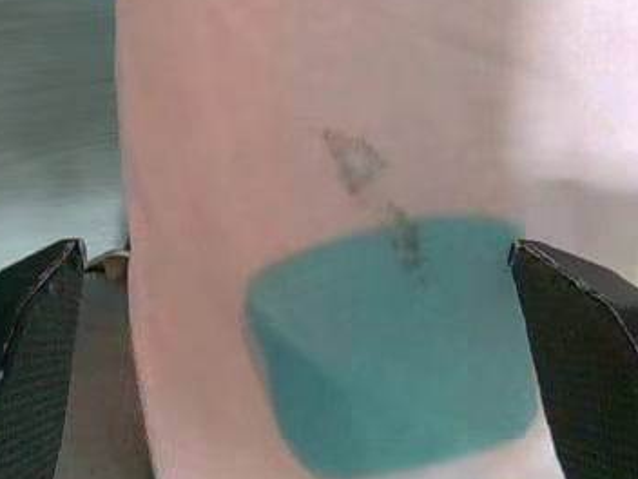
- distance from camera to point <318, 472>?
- Estimated at 4.4 in.
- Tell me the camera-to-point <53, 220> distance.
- I'd say 23.4 in.
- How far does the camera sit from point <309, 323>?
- Roughly 4.6 in.
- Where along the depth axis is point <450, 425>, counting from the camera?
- 4.6 in from the camera.
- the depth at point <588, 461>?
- Roughly 3.7 in from the viewpoint.
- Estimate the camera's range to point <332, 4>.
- The depth is 4.1 in.
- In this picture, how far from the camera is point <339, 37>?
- Depth: 4.2 in.
